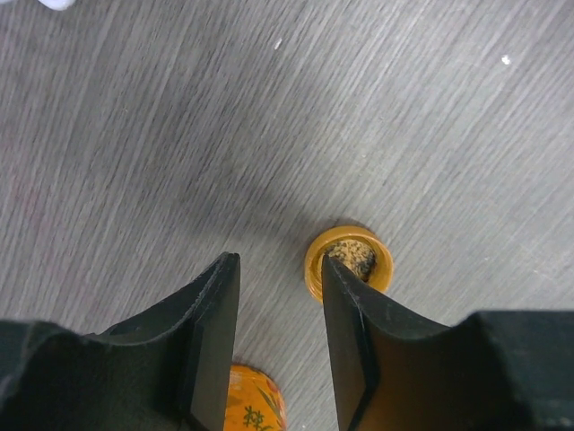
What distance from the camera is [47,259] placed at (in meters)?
0.165

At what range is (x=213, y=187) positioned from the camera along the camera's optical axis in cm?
15.5

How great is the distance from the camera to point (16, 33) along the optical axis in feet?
0.423

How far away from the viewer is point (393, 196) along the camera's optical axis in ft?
0.524

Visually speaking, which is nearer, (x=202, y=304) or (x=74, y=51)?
(x=202, y=304)

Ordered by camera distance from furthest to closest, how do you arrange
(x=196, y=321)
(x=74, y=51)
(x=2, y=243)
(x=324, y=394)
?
(x=324, y=394) → (x=2, y=243) → (x=74, y=51) → (x=196, y=321)

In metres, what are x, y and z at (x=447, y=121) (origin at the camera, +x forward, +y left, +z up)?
(0.148, -0.067, 0.040)

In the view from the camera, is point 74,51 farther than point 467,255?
No

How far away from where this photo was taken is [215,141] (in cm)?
14.7

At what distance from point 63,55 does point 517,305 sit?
24.1 cm

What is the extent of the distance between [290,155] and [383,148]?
4.0cm

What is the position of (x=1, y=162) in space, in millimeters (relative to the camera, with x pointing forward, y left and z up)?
(147, 121, 23)

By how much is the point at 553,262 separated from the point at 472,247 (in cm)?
4.6

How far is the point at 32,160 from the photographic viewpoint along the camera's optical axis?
0.147 m

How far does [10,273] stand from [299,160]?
0.149 metres

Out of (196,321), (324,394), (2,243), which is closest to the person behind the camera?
(196,321)

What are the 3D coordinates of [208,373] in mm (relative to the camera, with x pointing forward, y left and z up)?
(88, 20, -39)

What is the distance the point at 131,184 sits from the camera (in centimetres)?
15.3

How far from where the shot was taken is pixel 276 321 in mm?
184

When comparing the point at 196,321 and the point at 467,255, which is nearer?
the point at 196,321

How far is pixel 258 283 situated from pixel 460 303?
4.19 inches

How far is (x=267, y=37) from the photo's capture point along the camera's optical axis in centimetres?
13.2

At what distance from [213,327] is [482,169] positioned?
13.5 centimetres
